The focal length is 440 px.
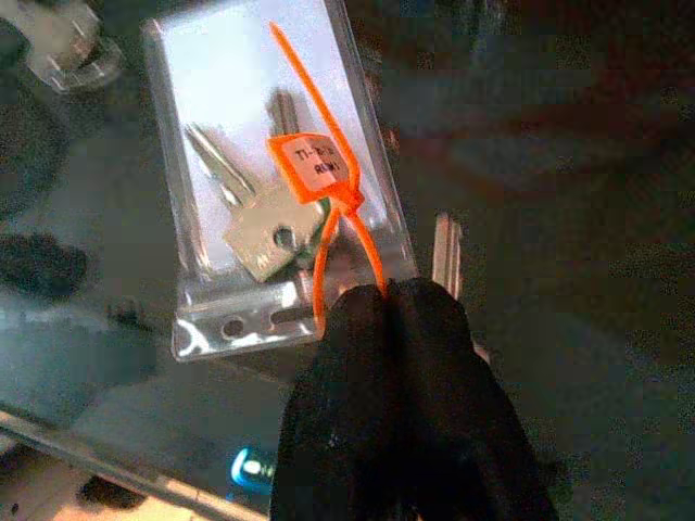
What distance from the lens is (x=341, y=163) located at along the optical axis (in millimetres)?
111

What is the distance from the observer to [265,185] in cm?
12.4

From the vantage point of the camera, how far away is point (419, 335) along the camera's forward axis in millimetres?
72

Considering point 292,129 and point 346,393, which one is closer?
point 346,393

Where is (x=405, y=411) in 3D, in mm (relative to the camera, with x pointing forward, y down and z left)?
(62, 22, -8)

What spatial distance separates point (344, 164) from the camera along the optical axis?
112 millimetres

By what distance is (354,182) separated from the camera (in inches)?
4.33

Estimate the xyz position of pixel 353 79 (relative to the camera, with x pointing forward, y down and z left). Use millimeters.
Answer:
(123, -49, -2)

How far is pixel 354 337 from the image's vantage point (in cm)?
7.2

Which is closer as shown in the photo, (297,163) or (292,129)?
(297,163)

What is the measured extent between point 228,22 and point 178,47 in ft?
0.059

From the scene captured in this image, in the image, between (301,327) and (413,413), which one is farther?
(301,327)

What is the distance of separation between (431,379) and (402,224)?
0.058 m

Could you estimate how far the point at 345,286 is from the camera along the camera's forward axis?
0.114m

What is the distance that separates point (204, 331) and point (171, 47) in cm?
8.9

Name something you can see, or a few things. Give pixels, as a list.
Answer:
- orange zip tie [327, 185]
- clear plastic pouch [277, 185]

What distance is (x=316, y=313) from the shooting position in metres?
0.111

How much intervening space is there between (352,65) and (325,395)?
96mm
